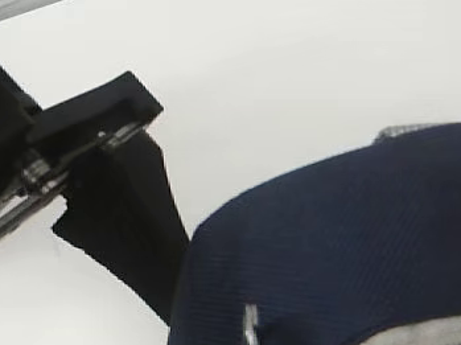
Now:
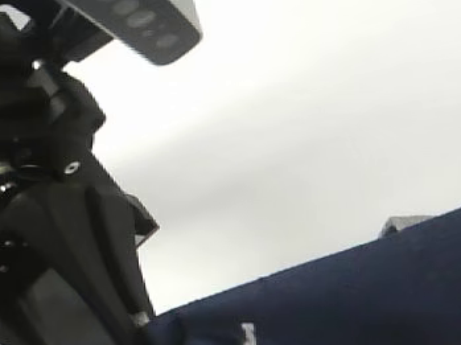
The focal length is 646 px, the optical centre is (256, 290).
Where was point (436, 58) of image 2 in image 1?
[387, 67]
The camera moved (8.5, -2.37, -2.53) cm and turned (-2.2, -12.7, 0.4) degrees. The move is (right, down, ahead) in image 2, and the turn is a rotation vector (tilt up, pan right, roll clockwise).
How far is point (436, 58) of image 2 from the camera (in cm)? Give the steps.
Same point in image 1: (387, 67)
Lens distortion: small
Corrected for the turn = (387, 67) rotated by (2.2, 12.7, -0.4) degrees = (547, 19)
Parallax in x = 547 - 436 = 111 px
Pixels from centre = 547 - 256 = 291 px
Depth = (focal length * move right - pixels from centre * move ahead) / parallax = (646 * 8.5 - 291 * (-2.53)) / 111 = (5491 - (-736.23)) / 111 = 6227.23 / 111 = 56.1 cm
